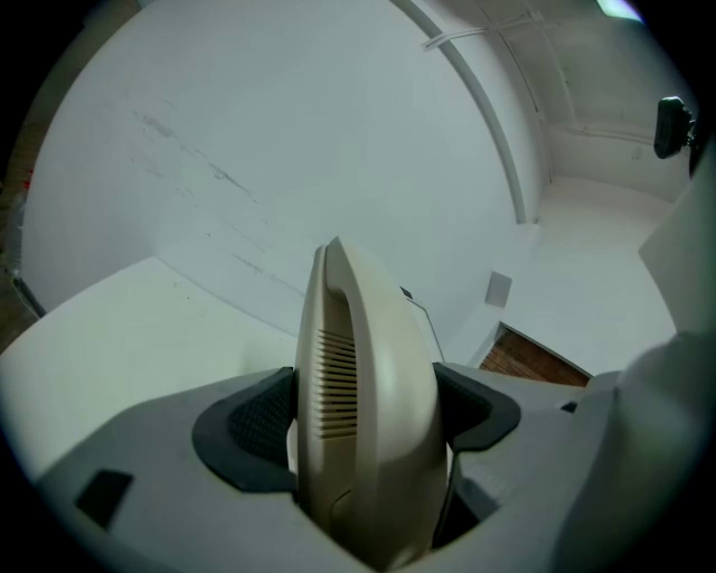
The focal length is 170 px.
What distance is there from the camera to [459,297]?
2.881ft

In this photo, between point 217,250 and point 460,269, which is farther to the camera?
point 460,269

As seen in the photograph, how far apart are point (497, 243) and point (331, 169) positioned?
109.3cm

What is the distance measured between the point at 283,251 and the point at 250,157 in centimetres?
27.1

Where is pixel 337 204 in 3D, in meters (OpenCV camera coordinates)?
(-0.066, -0.238, 0.462)

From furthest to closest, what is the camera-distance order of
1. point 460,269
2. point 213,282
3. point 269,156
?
point 460,269
point 213,282
point 269,156

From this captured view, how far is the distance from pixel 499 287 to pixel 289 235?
4.145 feet

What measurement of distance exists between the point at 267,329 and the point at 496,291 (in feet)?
4.368

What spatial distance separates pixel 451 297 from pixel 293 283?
781 millimetres

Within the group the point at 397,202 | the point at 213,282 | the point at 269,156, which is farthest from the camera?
the point at 397,202

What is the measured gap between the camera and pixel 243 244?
394 mm

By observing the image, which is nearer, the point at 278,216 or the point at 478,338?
the point at 278,216

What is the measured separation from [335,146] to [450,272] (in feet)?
2.359

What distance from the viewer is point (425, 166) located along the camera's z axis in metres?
0.529

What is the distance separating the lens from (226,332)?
0.337 m

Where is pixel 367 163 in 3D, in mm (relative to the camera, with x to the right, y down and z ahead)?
(23, -374, 452)

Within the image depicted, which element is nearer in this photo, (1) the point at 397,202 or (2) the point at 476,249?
(1) the point at 397,202

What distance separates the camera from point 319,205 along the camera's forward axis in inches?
17.45

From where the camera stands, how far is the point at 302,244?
462mm

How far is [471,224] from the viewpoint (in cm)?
73.3

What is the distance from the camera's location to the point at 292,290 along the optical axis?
0.493 metres

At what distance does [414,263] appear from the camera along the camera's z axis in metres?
0.655

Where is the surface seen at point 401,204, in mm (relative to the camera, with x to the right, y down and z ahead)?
(143, -283, 543)
